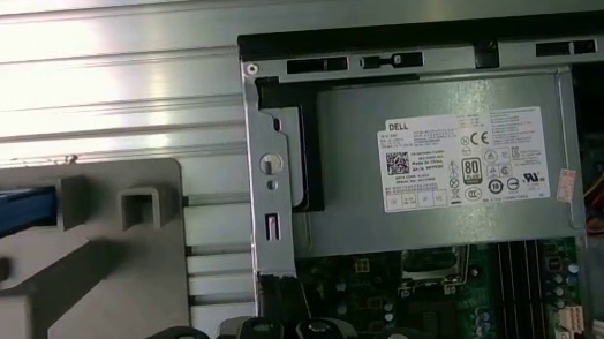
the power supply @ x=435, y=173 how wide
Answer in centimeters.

It measures about 7.9 cm.

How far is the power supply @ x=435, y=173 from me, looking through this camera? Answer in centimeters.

20.9 cm or so.

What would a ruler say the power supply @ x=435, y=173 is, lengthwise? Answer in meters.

0.119 m, roughly.

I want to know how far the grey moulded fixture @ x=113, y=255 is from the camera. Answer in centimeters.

I'd estimate 36.1 cm.

